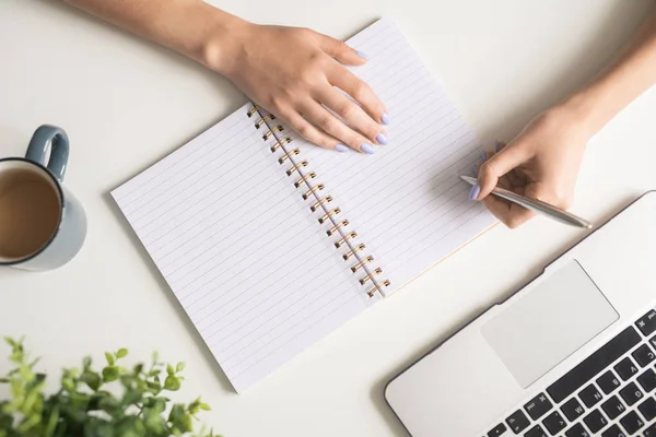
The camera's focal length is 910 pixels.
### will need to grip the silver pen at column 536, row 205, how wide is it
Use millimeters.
9 mm

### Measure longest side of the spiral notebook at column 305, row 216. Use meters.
0.298 m

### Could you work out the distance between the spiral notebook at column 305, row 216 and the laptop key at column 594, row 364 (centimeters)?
28.1 cm

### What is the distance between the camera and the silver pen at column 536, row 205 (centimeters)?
76.3 cm

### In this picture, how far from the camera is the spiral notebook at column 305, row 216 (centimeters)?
80.7 cm

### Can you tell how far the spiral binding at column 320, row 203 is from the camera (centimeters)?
80.5 cm

